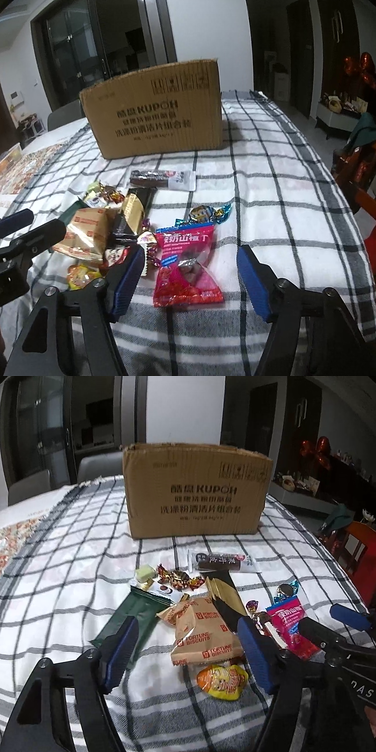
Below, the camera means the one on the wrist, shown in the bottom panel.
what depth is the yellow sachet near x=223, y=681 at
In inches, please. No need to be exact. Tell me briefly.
The camera sees the yellow sachet near x=223, y=681 at a depth of 5 inches.
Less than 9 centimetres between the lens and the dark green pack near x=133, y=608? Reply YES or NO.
NO.
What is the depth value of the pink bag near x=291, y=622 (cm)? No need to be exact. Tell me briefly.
The pink bag near x=291, y=622 sits 17 centimetres from the camera.
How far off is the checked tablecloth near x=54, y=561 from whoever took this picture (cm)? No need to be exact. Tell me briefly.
The checked tablecloth near x=54, y=561 has a depth from the camera of 25 centimetres.
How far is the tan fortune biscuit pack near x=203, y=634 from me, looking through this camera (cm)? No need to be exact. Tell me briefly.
The z-distance from the camera to the tan fortune biscuit pack near x=203, y=634 is 14 centimetres.
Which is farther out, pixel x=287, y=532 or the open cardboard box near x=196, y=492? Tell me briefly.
As for pixel x=287, y=532 and the open cardboard box near x=196, y=492, the farther away is pixel x=287, y=532.
